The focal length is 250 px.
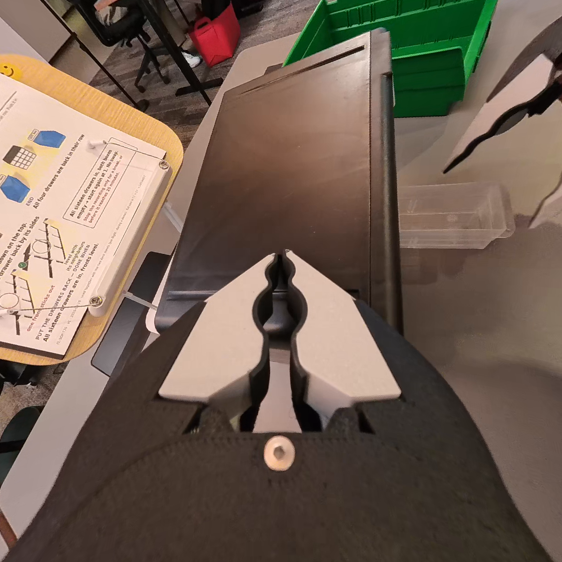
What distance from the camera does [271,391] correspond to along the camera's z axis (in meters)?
0.342

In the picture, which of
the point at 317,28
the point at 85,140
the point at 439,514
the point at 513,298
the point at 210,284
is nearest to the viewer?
the point at 439,514

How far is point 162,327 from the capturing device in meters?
0.172

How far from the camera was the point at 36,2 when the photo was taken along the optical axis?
3335mm

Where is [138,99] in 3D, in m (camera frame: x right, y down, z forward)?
(-1.586, -2.010, 2.757)

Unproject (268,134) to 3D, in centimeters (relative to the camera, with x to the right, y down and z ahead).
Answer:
(-1.1, -12.0, 20.3)

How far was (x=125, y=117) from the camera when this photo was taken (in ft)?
1.121

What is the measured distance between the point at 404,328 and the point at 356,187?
0.731ft

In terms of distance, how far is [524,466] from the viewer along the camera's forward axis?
229mm

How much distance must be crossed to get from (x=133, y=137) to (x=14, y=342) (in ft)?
0.916

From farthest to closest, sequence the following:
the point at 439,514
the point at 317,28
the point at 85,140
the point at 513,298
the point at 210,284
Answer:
the point at 317,28, the point at 85,140, the point at 513,298, the point at 210,284, the point at 439,514

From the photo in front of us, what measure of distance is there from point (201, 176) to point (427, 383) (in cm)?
22.2

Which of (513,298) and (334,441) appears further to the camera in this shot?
(513,298)

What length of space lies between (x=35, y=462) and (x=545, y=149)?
942mm

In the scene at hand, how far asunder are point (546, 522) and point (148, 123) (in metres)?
0.612

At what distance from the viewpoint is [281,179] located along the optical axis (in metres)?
0.178

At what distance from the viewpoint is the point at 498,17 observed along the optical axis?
0.433m

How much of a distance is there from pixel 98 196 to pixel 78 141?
0.077 metres

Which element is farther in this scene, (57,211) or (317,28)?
(317,28)

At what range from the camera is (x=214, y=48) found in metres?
2.214

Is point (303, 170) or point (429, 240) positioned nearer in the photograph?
point (303, 170)

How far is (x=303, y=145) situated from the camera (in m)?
0.182

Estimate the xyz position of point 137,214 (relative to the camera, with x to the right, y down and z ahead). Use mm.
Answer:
(-176, -80, 303)
